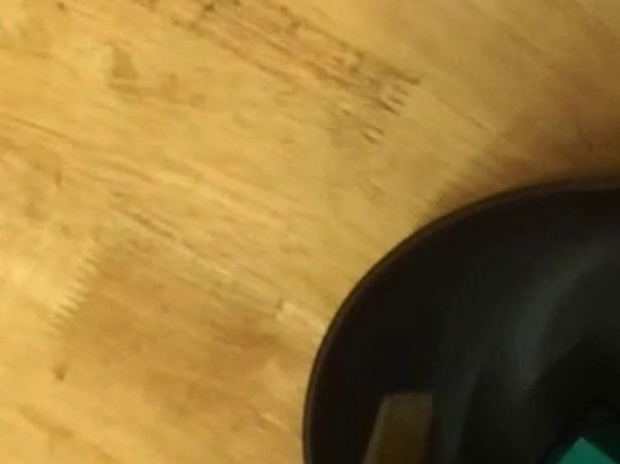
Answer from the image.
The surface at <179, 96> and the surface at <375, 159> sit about 6 centimeters from each other.
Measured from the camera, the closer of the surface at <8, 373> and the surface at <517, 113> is the surface at <517, 113>.
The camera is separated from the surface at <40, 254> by 35 centimeters.
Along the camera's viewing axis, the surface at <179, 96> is 33 centimeters out.
